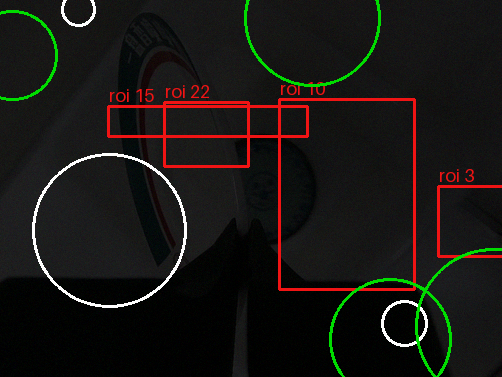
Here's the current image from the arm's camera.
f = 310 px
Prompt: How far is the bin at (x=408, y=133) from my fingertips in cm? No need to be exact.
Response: 23

